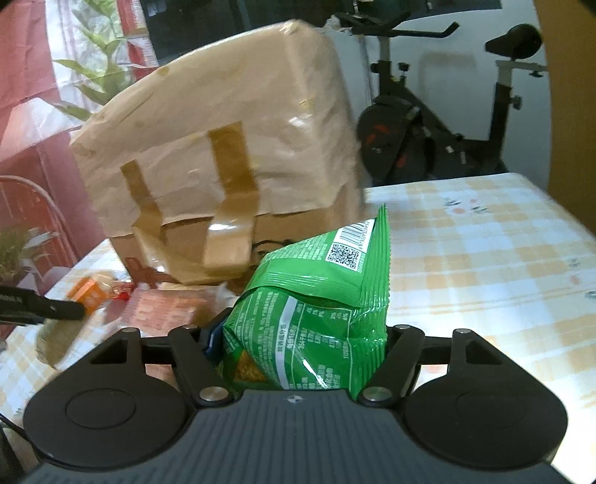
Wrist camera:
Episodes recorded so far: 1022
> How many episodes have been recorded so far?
So far, 1022 episodes have been recorded.
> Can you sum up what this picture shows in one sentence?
A black gripper is at a table with a checked cloth, with packaged items and a large brown paper-wrapped package in front of it and an exercise bike in the background.
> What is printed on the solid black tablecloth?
The tablecloth isn't black; it's pale with yellowish checks.
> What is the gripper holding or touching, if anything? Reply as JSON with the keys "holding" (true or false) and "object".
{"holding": true, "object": "green snack bag"}
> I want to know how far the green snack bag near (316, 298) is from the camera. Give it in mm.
101
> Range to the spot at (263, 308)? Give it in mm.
102
